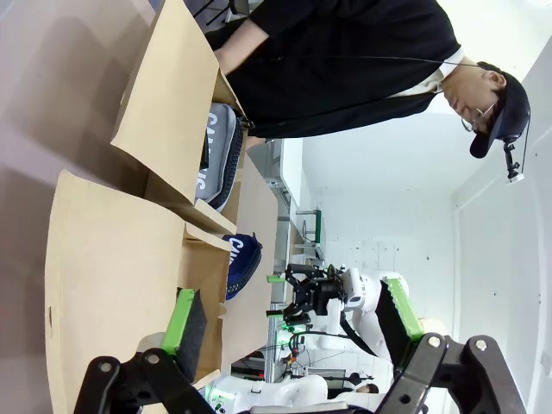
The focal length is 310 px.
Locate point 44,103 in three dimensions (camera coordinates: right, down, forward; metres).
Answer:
(-0.237, -0.110, 0.245)

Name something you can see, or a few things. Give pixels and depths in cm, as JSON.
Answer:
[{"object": "pouch", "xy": [241, 262], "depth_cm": 74.2}]

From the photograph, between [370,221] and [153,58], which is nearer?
[153,58]

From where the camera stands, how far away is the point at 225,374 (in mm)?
1017

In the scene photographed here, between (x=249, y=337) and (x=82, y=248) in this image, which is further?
(x=249, y=337)

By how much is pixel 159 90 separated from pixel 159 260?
0.18 meters

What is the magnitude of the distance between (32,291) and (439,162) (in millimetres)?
3510

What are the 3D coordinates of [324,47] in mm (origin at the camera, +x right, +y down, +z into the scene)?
(112, -376, 646)

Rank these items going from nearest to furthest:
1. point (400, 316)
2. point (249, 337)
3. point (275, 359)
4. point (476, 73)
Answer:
point (400, 316)
point (476, 73)
point (249, 337)
point (275, 359)

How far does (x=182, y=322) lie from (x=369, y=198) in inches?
149.43

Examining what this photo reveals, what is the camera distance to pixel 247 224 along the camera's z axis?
90.6 cm

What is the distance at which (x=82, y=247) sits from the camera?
0.728 ft

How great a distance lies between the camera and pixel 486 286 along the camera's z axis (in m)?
2.44

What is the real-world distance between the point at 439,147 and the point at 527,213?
3.911ft

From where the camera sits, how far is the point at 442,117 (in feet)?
8.24

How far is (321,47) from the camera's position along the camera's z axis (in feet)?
2.12

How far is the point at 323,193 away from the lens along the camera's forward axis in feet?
12.72

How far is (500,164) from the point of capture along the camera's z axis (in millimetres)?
2416
